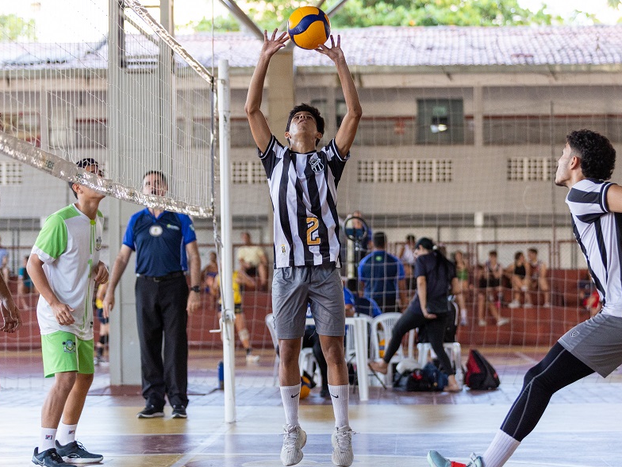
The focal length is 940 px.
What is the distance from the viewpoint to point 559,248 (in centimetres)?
2175

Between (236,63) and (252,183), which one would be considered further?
(252,183)

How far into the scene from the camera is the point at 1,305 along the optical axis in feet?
17.0

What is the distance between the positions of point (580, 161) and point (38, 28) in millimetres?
3652

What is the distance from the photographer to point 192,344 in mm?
19038

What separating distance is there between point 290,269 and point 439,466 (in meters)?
1.62

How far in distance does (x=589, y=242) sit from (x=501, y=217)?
2036cm

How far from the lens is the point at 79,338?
622 cm

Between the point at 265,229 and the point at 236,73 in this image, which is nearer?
the point at 236,73

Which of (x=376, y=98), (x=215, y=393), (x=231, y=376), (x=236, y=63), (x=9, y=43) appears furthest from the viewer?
(x=376, y=98)

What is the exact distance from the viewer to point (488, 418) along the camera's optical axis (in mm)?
8377

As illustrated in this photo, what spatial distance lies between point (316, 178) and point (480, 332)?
15.0 meters

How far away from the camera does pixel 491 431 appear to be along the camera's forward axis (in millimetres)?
7515

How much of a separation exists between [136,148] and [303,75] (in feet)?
22.5

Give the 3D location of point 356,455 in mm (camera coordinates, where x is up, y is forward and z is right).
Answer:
(-1539, 6500, 317)

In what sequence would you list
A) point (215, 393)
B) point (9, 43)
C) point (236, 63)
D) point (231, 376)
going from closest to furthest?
1. point (9, 43)
2. point (231, 376)
3. point (215, 393)
4. point (236, 63)

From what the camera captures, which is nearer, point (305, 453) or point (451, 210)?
point (305, 453)

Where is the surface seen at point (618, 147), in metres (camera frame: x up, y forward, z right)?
(2.16, 23.27, 7.73)

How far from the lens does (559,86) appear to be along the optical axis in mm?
23617

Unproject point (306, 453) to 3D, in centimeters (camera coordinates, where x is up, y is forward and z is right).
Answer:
(-155, 659, -3)

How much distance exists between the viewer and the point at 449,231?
23831 mm

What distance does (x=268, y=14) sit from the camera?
33.7 metres

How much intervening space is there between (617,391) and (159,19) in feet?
22.7
